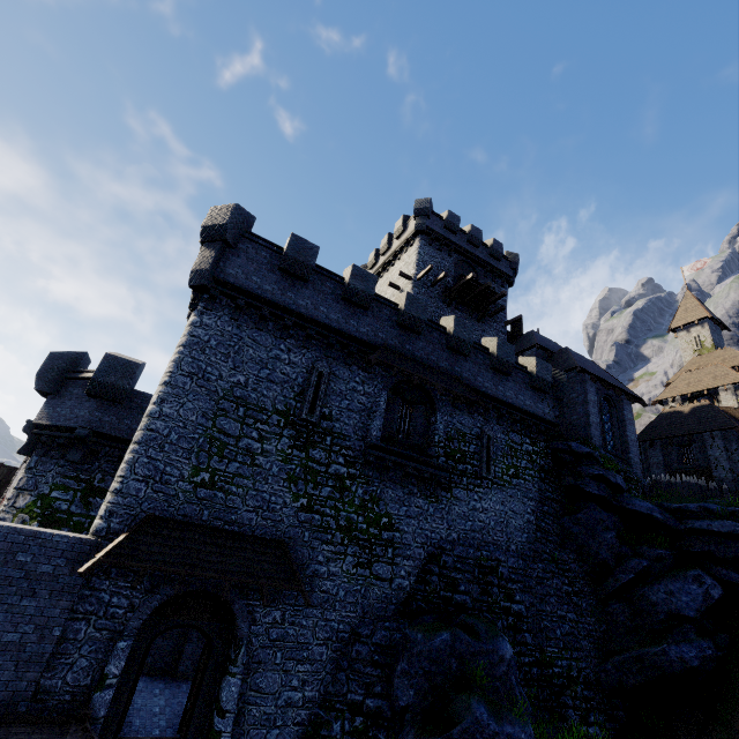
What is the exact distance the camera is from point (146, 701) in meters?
12.4

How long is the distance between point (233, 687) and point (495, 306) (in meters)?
29.7

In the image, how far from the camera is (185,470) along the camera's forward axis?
39.5ft

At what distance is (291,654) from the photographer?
38.7ft

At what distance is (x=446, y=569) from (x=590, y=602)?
8.31m

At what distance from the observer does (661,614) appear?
16656 millimetres

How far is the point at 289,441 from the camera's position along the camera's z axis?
14.0 m

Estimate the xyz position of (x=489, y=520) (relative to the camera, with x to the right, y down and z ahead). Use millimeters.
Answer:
(5559, 7009, 17188)

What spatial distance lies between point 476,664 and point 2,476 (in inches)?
1052

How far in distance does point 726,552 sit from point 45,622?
1066 inches

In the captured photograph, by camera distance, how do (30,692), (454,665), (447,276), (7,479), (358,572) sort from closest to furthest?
(30,692), (454,665), (358,572), (7,479), (447,276)

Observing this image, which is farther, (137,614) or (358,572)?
(358,572)

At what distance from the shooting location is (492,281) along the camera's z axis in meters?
32.8

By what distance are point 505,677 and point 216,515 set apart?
10873 millimetres

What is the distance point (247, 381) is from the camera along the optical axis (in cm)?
1394

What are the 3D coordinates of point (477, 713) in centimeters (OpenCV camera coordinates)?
(301, 958, 1030)

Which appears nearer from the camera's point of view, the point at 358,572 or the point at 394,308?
the point at 358,572

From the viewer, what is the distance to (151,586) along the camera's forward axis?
35.1ft

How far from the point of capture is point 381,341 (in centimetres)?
1708

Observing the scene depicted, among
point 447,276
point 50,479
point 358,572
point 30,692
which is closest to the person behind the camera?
point 30,692

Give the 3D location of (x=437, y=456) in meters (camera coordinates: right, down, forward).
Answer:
(3.06, 3.94, 16.72)

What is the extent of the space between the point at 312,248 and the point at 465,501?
13.3 m

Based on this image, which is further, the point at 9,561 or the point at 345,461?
the point at 345,461
